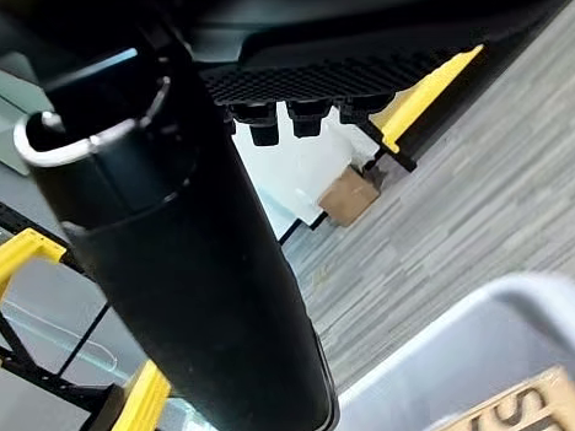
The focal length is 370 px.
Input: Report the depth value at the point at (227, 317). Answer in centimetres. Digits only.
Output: 5.9
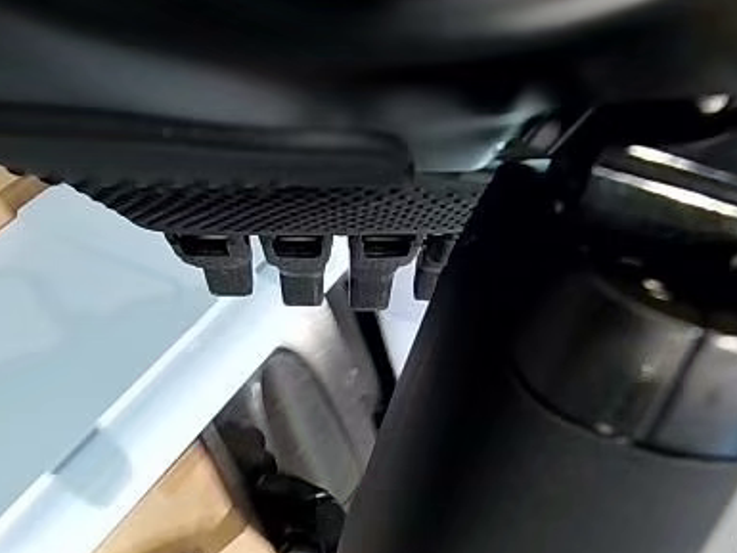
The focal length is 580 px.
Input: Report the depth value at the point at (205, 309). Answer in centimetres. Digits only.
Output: 23.8
